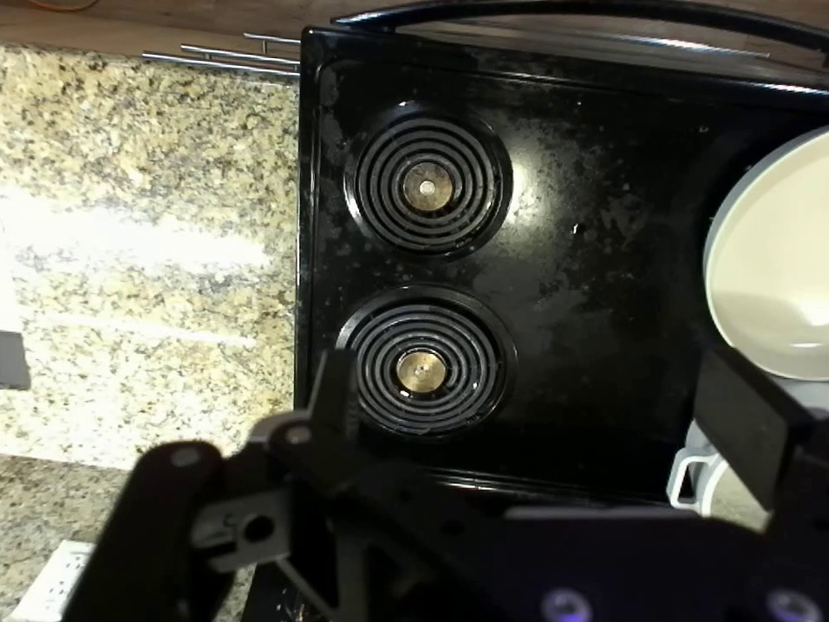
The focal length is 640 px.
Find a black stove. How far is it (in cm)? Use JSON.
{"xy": [518, 172], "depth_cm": 70.7}
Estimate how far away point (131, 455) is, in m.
0.962
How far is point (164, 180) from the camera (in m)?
0.776
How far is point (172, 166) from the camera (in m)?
0.769
